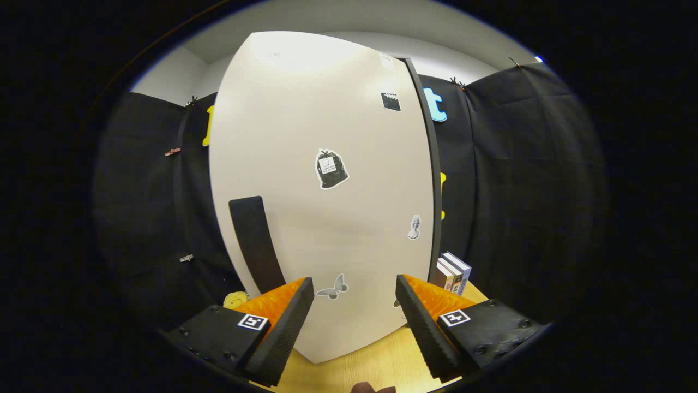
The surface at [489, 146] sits 30.2 inches from the camera.
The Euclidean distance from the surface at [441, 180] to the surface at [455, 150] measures 9.3 inches.
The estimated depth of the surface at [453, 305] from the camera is 3.1 inches.
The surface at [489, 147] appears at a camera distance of 30.2 inches.
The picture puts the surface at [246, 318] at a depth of 2.4 inches.
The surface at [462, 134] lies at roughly 34.0 inches from the camera.
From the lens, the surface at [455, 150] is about 34.5 inches away.
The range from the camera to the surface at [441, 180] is 35.3 inches.
